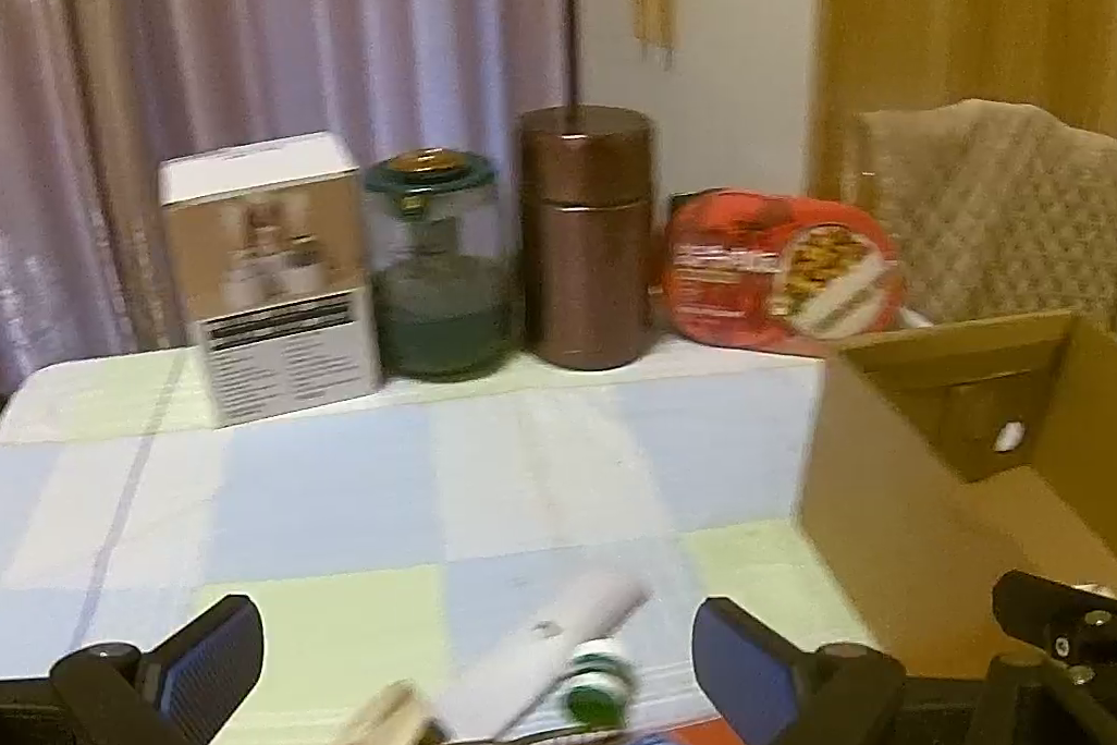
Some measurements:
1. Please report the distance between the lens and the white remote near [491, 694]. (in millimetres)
385
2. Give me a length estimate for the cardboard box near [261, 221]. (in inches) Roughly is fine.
8
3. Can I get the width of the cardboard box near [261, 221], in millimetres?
133
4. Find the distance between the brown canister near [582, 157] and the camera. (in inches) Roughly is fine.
22
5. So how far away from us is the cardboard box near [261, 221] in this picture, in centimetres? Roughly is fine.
53
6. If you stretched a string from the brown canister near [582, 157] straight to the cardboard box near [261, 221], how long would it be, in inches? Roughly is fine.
9
